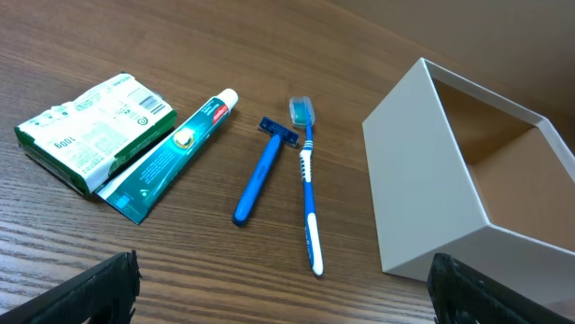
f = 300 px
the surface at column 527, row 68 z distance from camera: 66.9cm
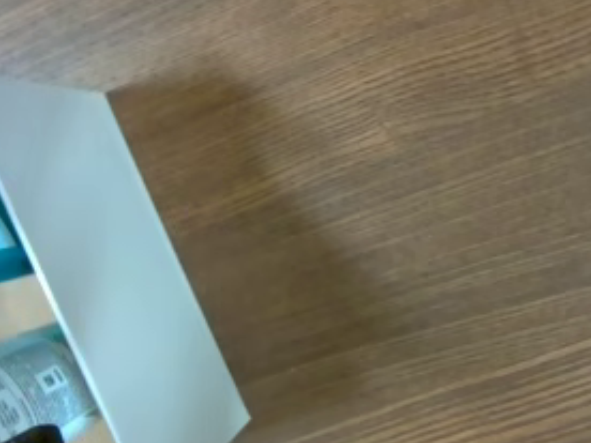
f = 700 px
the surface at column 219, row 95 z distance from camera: 35.8cm
